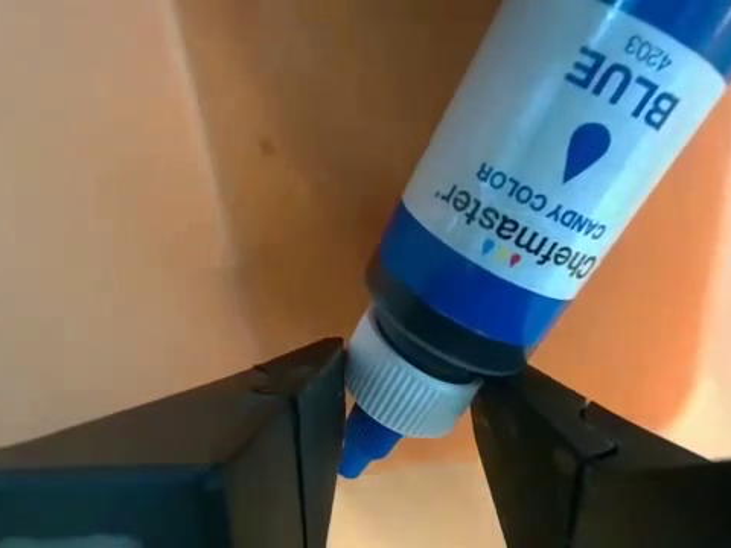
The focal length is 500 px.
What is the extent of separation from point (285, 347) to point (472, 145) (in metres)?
0.07

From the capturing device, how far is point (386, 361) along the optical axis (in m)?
0.09

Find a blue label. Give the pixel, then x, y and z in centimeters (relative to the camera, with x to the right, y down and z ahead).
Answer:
(562, 168), at (2.7, -1.4, 6.6)

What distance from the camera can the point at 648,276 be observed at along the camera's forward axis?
0.367 ft

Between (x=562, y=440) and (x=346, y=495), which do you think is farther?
(x=346, y=495)

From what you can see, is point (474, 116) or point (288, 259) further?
point (288, 259)

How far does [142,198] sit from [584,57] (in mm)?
88

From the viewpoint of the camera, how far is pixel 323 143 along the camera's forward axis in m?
0.10

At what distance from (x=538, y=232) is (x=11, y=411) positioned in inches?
5.47

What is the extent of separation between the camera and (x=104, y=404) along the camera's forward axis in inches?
5.05

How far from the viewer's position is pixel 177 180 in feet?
0.34

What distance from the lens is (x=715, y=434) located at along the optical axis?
130 millimetres

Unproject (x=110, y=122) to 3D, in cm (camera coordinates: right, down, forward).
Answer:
(-5.2, -3.1, 10.0)

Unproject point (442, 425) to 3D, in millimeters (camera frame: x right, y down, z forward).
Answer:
(14, 27, 88)

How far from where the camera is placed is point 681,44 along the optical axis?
6.0 centimetres

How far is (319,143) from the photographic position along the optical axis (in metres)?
0.10

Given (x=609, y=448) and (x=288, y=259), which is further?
(x=288, y=259)

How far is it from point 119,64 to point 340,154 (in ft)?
0.15
